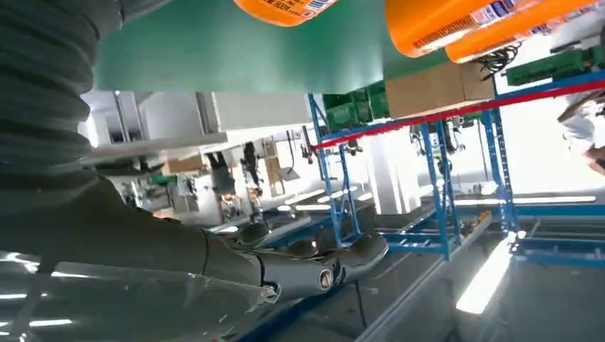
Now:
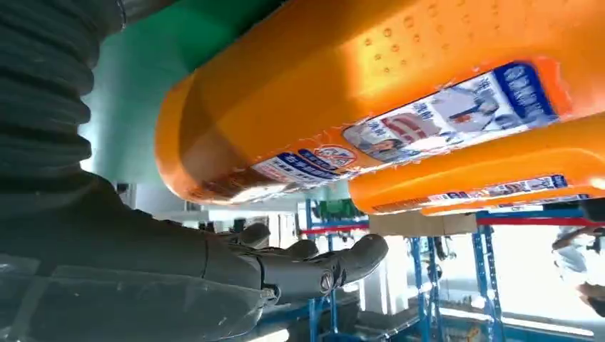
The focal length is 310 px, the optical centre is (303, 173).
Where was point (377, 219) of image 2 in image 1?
[396, 102]
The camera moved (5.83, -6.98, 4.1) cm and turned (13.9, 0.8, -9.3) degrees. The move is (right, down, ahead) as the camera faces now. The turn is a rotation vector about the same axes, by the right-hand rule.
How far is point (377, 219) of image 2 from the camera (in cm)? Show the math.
Match in image 1: (396, 102)
Lens distortion: small
With the camera's turn undone = (396, 102) rotated by (-13.9, -0.8, 9.3) degrees = (394, 193)
Shift in y = 193 - 219 = -26 px
Pixels from centre = 193 - 173 = 20 px
Depth = (focal length × move down - pixels from centre × move ahead) / shift = (310 × (-6.98) - 20 × 4.1) / (-26) = (-2163.8 - 82) / (-26) = -2245.8 / (-26) = 86.4 cm
